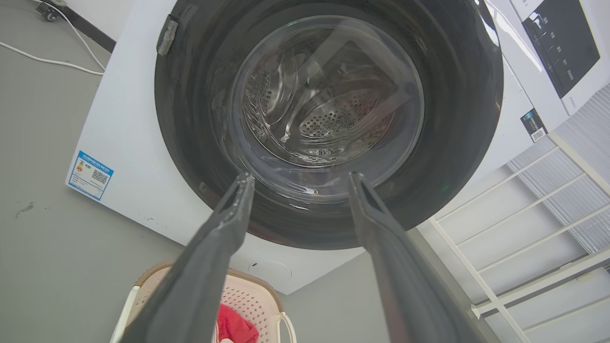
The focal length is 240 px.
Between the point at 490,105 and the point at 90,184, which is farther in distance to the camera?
the point at 90,184

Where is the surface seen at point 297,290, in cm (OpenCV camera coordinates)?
(-2.4, 39.6, 79.3)

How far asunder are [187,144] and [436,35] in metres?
0.396

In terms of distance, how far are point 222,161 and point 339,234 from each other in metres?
0.260

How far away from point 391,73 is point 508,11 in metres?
0.181

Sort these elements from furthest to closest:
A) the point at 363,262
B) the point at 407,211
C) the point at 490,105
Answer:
the point at 363,262, the point at 407,211, the point at 490,105

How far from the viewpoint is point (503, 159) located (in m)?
0.426

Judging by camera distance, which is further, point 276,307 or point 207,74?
point 276,307

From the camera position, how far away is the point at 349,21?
1.013 feet

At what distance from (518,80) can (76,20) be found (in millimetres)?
1378

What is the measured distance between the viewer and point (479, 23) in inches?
10.51

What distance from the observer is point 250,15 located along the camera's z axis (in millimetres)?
297

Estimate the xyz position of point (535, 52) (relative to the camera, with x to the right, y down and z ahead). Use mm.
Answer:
(357, -184, 343)

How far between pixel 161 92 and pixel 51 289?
409 mm

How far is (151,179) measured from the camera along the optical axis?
0.479 meters

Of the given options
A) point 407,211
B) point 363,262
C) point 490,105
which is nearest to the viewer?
point 490,105

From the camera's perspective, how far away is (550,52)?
346 millimetres

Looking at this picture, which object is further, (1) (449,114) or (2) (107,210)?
(2) (107,210)

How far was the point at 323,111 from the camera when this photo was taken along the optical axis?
0.430 meters

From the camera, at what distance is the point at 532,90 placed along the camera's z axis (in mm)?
367

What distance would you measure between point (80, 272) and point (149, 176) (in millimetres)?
225

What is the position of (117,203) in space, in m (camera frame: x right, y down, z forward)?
(-0.422, 0.072, 0.523)

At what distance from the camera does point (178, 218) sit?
540 mm
